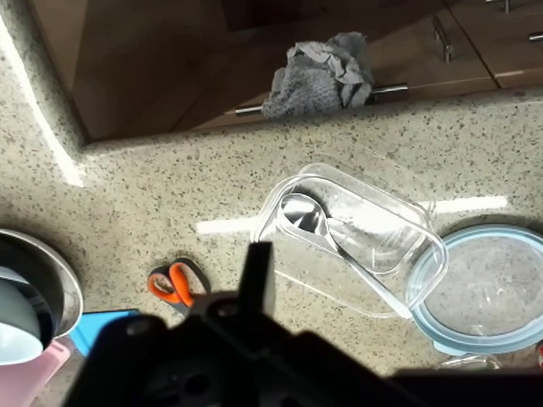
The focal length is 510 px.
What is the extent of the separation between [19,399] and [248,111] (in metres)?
0.464

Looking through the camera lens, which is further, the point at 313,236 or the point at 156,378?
the point at 313,236

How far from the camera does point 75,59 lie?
627 mm

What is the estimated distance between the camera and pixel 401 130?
49.6 cm

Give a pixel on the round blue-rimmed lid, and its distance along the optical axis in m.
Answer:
[486, 342], 0.608 m

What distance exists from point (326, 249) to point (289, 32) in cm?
65.5

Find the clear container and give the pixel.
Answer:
(384, 197)

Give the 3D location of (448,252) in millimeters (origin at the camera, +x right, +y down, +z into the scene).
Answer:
(198, 55, 550)

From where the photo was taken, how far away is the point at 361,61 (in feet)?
1.955

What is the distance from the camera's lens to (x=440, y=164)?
1.660 ft

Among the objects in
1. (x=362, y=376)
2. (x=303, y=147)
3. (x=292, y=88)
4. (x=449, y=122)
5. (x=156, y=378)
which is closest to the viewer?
(x=362, y=376)

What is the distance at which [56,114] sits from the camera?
564 mm

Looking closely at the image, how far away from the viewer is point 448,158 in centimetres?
50.1

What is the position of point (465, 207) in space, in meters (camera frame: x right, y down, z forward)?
(0.207, 0.004, 0.525)

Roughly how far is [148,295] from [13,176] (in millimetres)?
209

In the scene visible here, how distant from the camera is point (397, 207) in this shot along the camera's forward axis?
540 millimetres

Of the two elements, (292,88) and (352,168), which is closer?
(352,168)

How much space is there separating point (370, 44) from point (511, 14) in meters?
0.235

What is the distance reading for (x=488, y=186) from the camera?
1.667 feet
